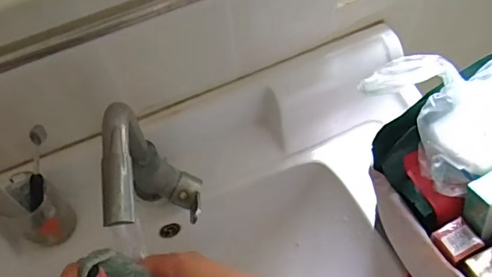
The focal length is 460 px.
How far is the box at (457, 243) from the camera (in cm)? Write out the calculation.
Opposite edges: (439, 250), (471, 229)
True size ≈ 3.3 cm
Apparent size = √((471 − 439)² + (250 − 229)²) = 38 px
Depth = focal length × true size / apparent size = 460 × 3.3 / 38 = 39.9 cm
